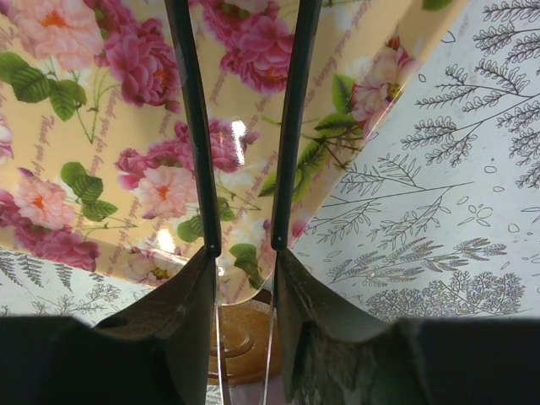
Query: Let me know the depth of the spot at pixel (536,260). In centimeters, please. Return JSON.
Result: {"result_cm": 23.4}
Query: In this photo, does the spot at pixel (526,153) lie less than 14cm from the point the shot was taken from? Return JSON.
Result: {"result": false}
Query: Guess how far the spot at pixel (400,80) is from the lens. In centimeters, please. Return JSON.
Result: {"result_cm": 14.4}
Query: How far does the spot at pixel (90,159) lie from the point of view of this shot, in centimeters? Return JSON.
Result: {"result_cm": 16.6}
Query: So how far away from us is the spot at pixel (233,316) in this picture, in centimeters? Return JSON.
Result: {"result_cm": 23.9}
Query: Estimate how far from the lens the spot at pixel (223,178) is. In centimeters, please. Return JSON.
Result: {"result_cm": 17.8}
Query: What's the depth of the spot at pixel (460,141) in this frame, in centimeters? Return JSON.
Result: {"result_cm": 18.0}
